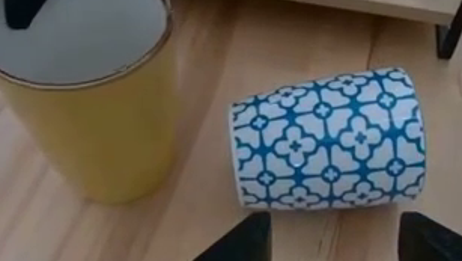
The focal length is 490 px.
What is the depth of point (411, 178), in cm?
27.3
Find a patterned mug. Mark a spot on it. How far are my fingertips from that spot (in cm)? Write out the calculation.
Where the fingertips would meet: at (343, 239), depth ≈ 11.0 cm
Patterned mug: at (331, 138), depth ≈ 26.5 cm
Ahead = object depth - fingertip depth = 26.5 - 11.0 = 15.5 cm
Right of the fingertips ≈ 0.8 cm
Down from the fingertips ≈ -2.8 cm
Distance = √(ahead² + right² + down²) = √(15.5² + 0.8² + (-2.8)²) = 15.8 cm
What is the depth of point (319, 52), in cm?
41.6
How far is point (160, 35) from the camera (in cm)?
24.6
